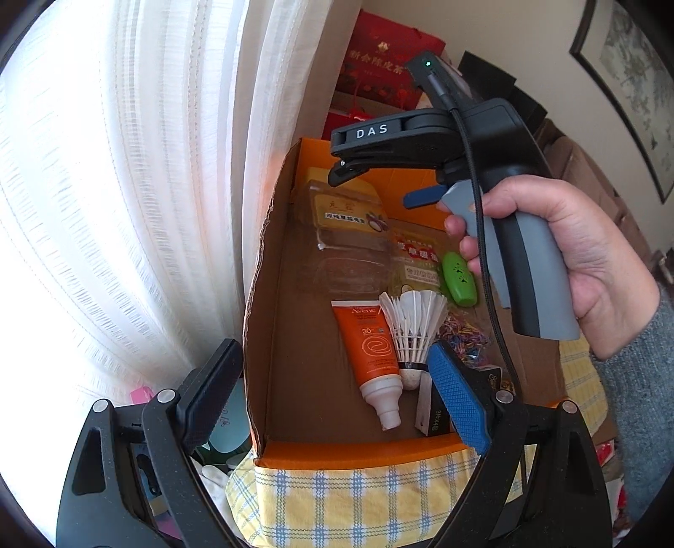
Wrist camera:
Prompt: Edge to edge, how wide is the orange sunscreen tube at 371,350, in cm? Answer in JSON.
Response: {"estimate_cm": 3.8}

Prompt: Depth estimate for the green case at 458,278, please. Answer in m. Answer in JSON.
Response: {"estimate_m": 0.275}

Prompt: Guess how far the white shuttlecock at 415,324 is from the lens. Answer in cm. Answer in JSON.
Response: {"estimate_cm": 20.3}

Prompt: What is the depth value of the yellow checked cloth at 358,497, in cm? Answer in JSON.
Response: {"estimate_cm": 14.8}

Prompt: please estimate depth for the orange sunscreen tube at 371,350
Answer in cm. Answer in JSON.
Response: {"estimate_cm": 20.3}

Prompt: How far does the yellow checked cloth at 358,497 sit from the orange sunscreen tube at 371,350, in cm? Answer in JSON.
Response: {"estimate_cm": 12.6}

